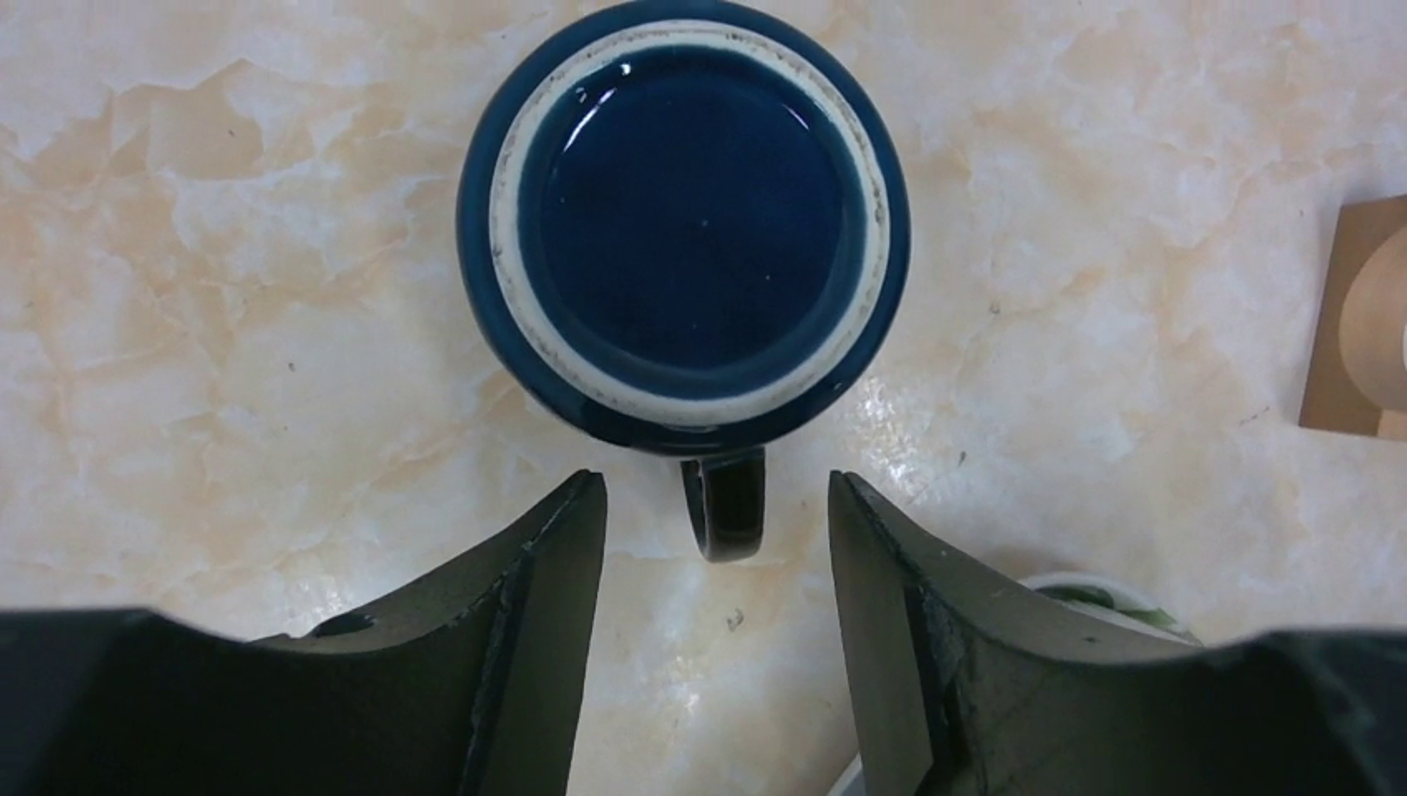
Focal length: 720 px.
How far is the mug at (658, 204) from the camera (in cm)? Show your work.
Physical size ≈ 8.0 cm
Edges: (514, 70), (852, 384)
Size in pixels = sqrt((852 - 514)^2 + (384 - 70)^2) = 461 px
Depth = focal length * physical size / size in pixels = 720 * 8.0 / 461 = 12.5 cm
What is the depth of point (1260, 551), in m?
0.242
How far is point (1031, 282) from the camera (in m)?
0.224
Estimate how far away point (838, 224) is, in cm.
12.8
